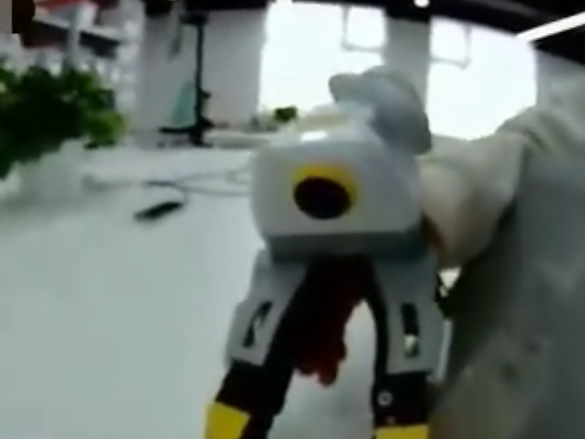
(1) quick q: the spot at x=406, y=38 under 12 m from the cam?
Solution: Yes
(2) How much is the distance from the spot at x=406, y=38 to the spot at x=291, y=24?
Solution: Approximately 1.46 m
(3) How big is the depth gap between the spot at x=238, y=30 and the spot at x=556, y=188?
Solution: Approximately 4.86 m
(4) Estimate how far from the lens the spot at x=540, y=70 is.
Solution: Approximately 4.65 m
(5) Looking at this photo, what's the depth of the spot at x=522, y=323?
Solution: Approximately 0.20 m
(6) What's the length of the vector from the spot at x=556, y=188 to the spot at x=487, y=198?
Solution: Approximately 0.05 m
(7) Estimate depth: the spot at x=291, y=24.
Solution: Approximately 4.99 m
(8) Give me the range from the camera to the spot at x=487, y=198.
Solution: Approximately 0.25 m
